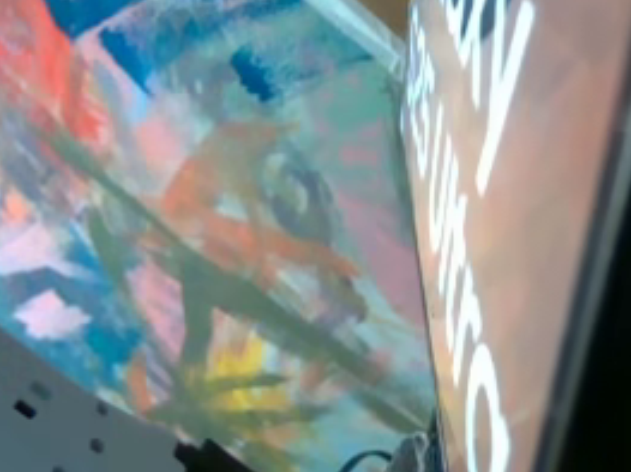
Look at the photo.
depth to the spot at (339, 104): 870 millimeters.
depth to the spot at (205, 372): 1254 millimeters.
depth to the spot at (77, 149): 1063 millimeters.
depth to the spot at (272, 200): 989 millimeters.
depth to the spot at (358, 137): 886 millimeters.
